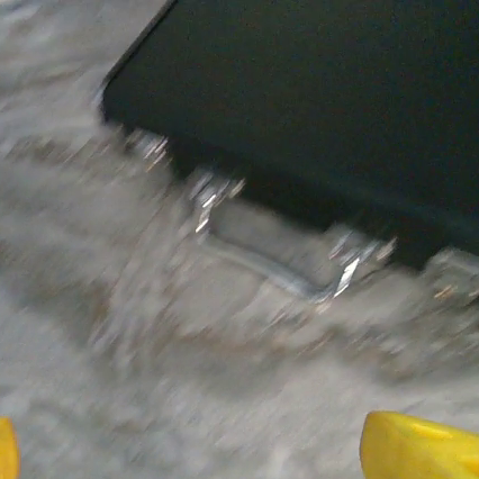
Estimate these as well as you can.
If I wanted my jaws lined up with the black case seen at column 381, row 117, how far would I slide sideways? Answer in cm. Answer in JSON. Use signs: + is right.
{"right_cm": 10.3}

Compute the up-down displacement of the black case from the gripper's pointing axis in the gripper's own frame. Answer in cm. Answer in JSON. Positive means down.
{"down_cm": -4.7}

